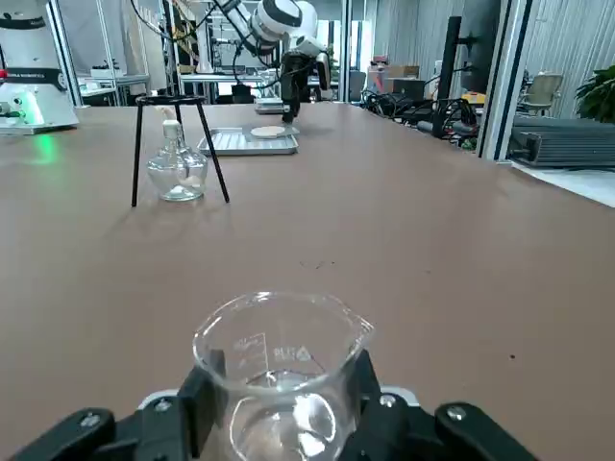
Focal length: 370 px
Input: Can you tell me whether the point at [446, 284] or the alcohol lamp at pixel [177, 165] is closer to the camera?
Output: the point at [446, 284]
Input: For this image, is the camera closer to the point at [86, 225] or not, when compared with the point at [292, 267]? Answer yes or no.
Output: no
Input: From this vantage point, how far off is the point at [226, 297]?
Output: 28.3 cm
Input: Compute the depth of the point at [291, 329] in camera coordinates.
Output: 17.5 cm
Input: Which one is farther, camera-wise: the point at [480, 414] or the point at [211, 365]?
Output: the point at [211, 365]
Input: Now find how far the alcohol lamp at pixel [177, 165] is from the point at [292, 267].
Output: 23.1 cm
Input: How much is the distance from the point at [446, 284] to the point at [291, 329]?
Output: 17.5 cm
